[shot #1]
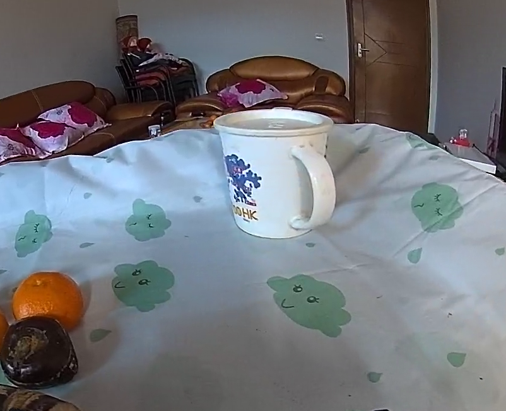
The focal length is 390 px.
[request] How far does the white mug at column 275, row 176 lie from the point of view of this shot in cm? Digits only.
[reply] 30
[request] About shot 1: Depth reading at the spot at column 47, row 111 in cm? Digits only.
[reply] 275
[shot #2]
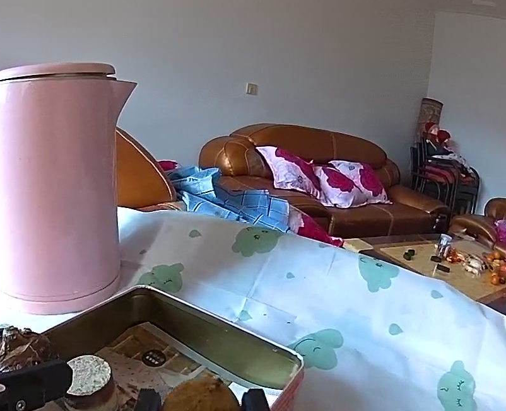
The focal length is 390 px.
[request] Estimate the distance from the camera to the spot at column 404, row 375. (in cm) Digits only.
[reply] 31
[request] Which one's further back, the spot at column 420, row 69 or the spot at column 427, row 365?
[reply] spot at column 420, row 69
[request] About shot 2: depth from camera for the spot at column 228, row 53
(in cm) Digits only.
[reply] 273
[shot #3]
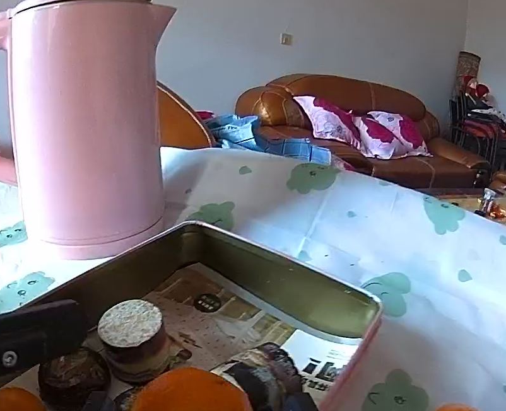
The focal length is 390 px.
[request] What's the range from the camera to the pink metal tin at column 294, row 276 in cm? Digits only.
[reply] 25
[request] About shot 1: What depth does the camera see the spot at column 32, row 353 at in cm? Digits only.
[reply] 17
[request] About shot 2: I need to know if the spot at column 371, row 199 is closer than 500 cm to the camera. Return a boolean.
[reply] true
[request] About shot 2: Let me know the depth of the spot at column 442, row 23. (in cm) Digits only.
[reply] 398
